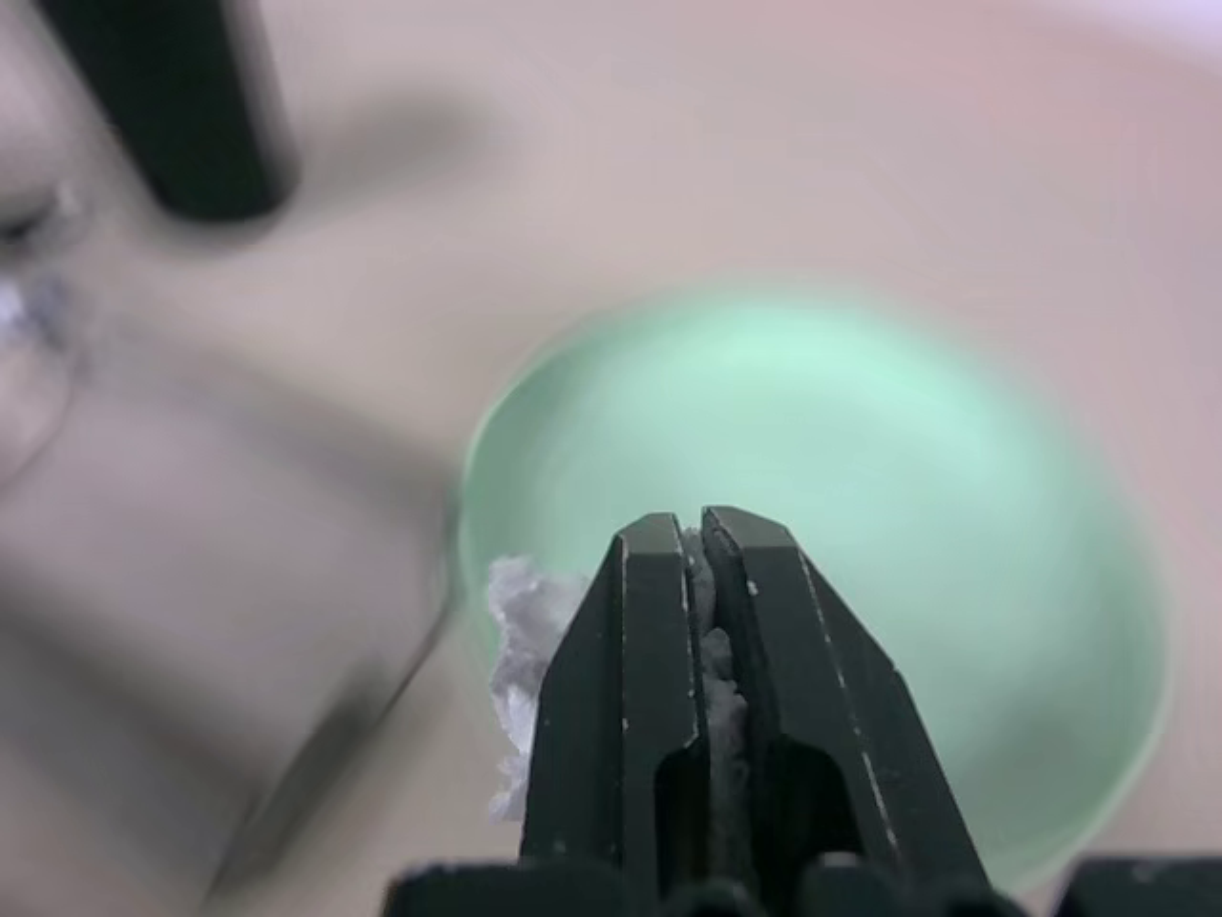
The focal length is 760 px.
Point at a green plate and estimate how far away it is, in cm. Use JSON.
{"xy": [961, 524], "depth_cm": 23.3}
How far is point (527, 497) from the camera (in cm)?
21.4
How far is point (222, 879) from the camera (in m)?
0.16
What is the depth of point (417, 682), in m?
0.20
